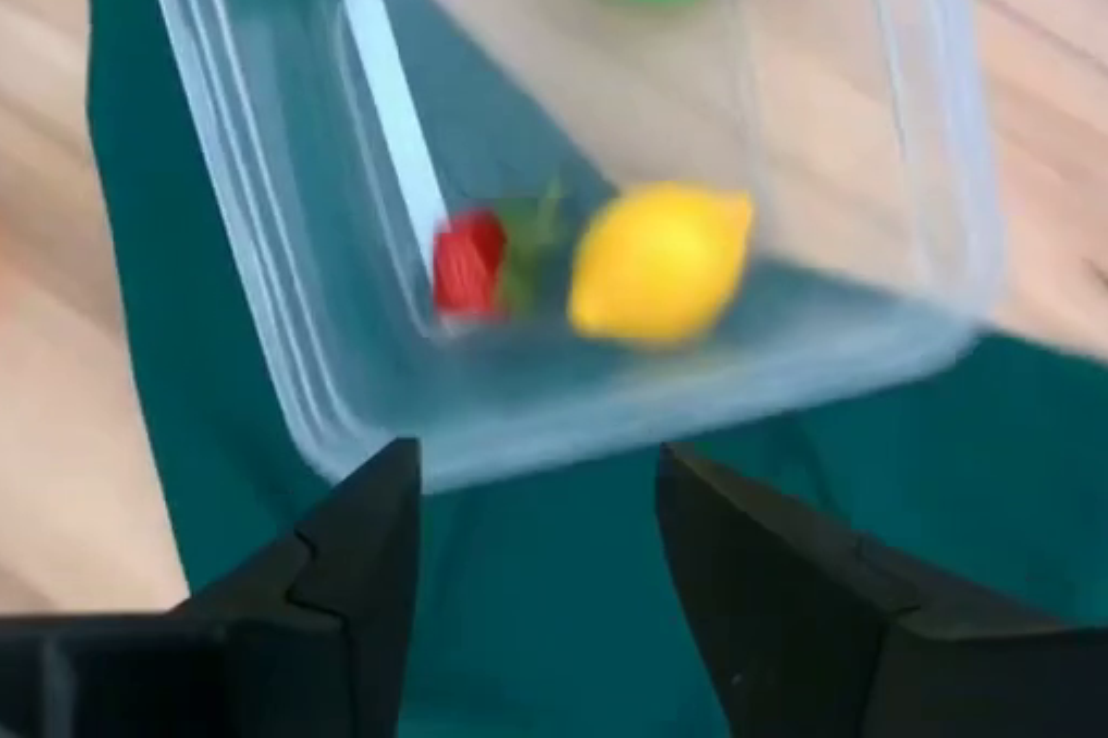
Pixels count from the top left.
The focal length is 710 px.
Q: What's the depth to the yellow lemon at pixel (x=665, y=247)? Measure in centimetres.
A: Around 18.5 centimetres.
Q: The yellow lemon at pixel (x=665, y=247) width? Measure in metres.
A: Around 0.043 metres, I'd say.
